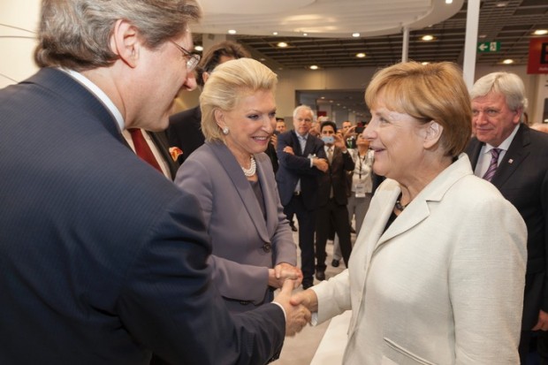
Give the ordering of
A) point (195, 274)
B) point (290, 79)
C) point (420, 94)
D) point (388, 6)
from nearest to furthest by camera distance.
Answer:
point (195, 274)
point (420, 94)
point (388, 6)
point (290, 79)

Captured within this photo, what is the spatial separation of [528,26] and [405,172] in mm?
10709

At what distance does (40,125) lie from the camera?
0.78m

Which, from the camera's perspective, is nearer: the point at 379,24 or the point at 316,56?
the point at 379,24

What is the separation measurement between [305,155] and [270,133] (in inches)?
122

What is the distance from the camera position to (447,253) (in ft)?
4.03

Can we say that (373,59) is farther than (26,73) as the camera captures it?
Yes

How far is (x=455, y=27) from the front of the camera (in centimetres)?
996

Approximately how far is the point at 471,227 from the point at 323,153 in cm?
389

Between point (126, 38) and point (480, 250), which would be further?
point (480, 250)

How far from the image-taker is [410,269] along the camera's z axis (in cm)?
129

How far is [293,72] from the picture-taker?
1639 cm

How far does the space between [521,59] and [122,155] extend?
16671mm

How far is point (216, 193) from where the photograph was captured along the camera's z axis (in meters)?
1.68

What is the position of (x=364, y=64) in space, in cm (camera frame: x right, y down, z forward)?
(336, -439, 1533)

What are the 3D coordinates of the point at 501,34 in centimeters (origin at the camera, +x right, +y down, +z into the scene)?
(590, -383, 1072)

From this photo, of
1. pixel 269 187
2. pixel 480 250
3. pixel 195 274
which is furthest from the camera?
pixel 269 187

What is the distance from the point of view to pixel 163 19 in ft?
3.10

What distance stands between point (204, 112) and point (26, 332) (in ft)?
4.10

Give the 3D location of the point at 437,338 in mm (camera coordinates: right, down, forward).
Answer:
(503, 480, 1268)

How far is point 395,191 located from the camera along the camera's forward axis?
1.67 meters

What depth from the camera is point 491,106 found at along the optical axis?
2592 mm

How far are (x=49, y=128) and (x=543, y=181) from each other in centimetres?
245
